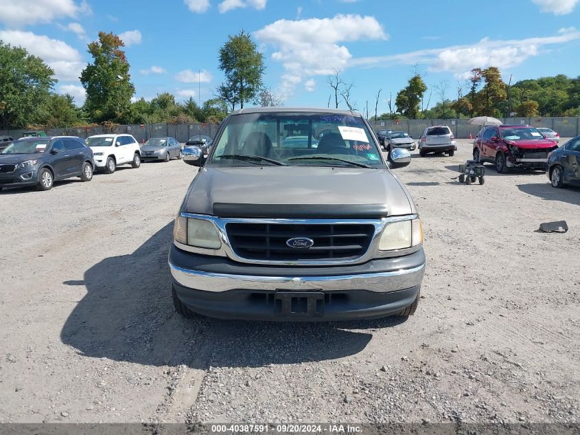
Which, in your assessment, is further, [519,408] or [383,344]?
[383,344]

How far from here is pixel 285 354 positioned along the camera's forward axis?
3.52 m

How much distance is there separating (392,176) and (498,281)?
2.20 metres

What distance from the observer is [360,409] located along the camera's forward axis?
284 cm

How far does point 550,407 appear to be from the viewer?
2.83 metres

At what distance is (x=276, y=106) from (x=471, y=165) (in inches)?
397

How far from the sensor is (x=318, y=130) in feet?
15.8

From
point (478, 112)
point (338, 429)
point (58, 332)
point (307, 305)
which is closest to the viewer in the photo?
point (338, 429)

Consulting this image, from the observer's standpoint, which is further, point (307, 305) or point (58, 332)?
point (58, 332)

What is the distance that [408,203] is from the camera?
11.7 feet

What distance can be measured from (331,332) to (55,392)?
6.95 ft

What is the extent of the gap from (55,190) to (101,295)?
10659 millimetres

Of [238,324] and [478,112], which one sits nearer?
[238,324]

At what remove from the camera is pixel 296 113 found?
4988 millimetres

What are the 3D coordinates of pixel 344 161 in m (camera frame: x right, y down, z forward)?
(0.54, -0.55, 4.44)

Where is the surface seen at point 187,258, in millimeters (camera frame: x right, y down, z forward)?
(-773, 304, 3391)

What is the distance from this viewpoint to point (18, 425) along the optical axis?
266 centimetres

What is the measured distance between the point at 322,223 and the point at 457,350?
60.6 inches

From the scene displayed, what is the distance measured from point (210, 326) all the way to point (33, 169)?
11.9 metres

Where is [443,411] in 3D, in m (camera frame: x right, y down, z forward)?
(0.95, 1.20, 2.80)

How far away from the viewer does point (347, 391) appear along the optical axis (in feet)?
9.97

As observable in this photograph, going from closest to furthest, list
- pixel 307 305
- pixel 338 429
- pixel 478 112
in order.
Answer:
pixel 338 429, pixel 307 305, pixel 478 112

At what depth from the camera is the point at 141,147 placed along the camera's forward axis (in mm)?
26656
